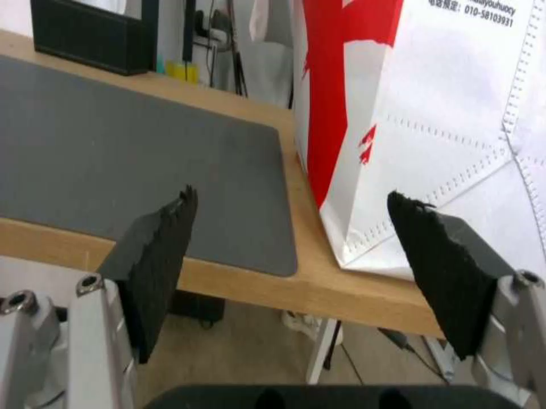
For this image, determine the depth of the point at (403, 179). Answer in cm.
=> 20.4 centimetres
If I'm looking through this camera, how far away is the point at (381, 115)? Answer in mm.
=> 198 millimetres
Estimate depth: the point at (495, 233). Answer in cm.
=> 20.6 centimetres
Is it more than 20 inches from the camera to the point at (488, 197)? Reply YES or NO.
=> NO
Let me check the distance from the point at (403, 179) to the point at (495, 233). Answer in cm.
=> 7.7 centimetres
